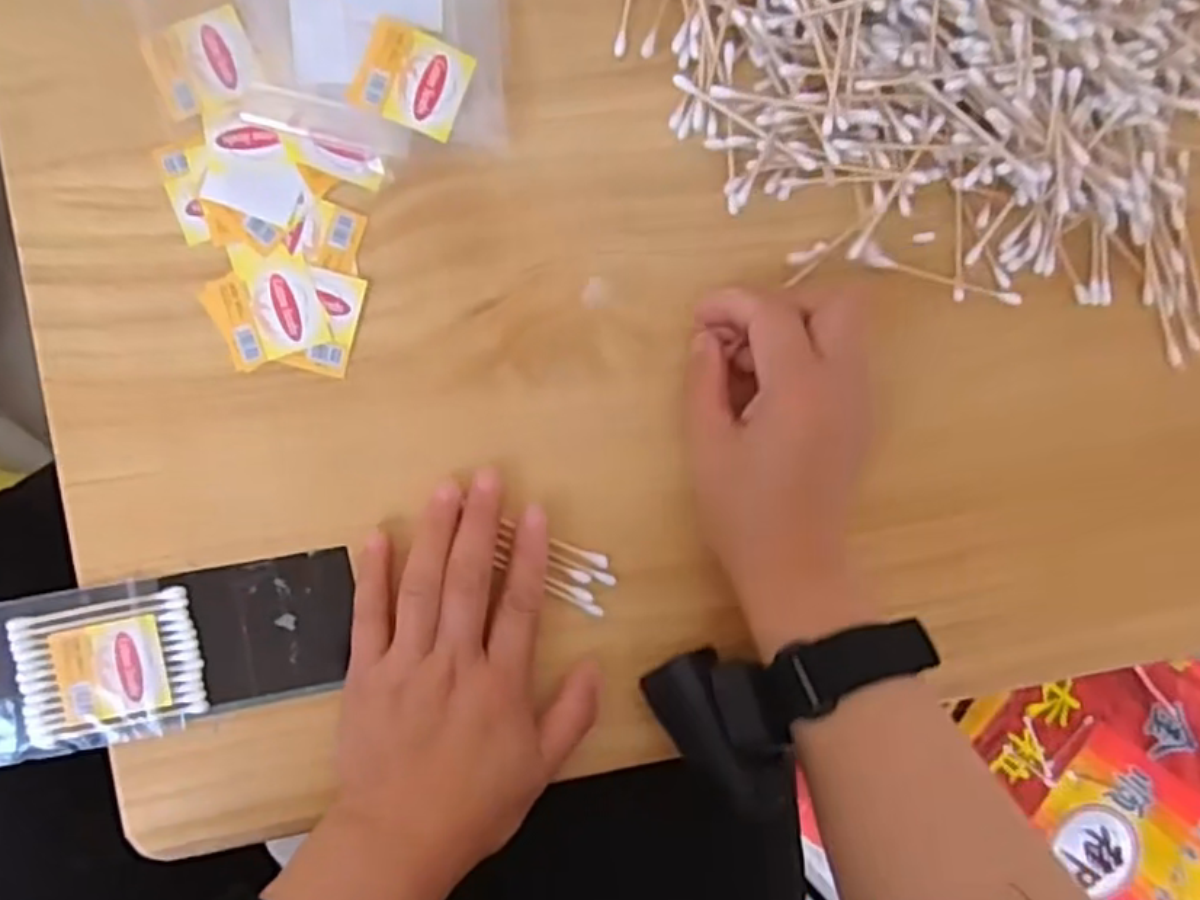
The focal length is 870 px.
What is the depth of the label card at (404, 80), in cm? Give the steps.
Edge pixels: (361, 58), (464, 101)
Actual size ≈ 4.6 cm
Size in the image = √((464 − 361)² + (101 − 58)²) = 112 px
Depth = focal length × actual size / size in the image = 870 × 4.6 / 112 = 35.7 cm
